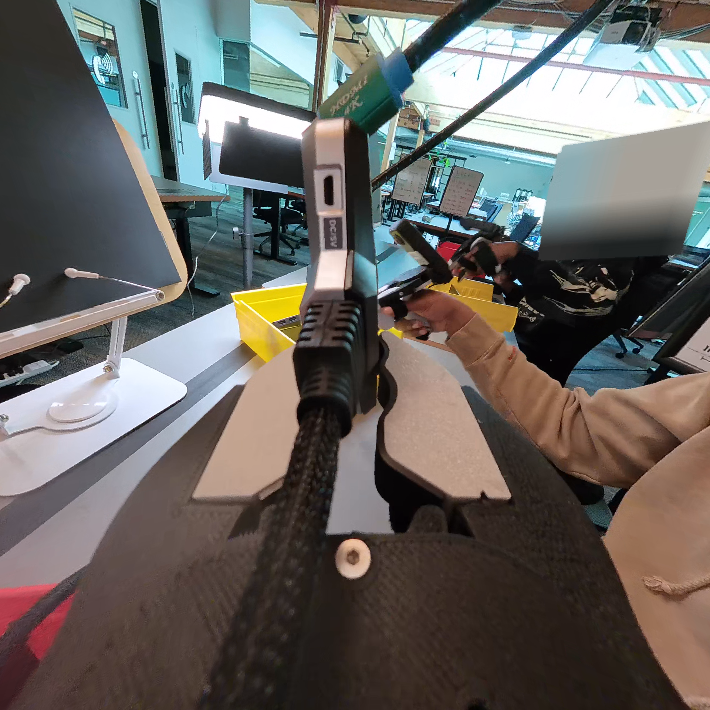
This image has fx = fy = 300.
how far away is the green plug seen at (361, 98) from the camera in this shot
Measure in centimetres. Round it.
~9 centimetres.
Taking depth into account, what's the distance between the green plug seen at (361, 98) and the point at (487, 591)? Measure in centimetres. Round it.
~12 centimetres.
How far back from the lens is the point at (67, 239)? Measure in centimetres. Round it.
~33 centimetres.
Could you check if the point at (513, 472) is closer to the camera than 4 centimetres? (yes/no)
No.
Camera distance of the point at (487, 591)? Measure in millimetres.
~46 millimetres.
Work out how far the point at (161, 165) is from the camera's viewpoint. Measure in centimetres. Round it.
~461 centimetres.
